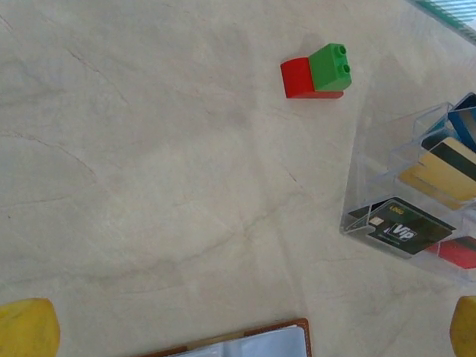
[request] After a 3.5 in push forward along its pointing axis, is the end effector still shy of the dark VIP card at pixel x=405, y=224?
[reply] Yep
[request] Need depth of the red card at pixel x=471, y=252 from the camera. I need it in inches.
[reply] Roughly 15.4 in
[request] If you want to line up with the box at pixel x=416, y=195, is it a left or a right move?
[reply] Right
[request] how far in front of the tool tip is the box at pixel x=416, y=195, along the approach
I need it in inches.
[reply] Roughly 8.9 in
[request] To grab the dark VIP card at pixel x=405, y=224, do I steer left or right?
[reply] Right
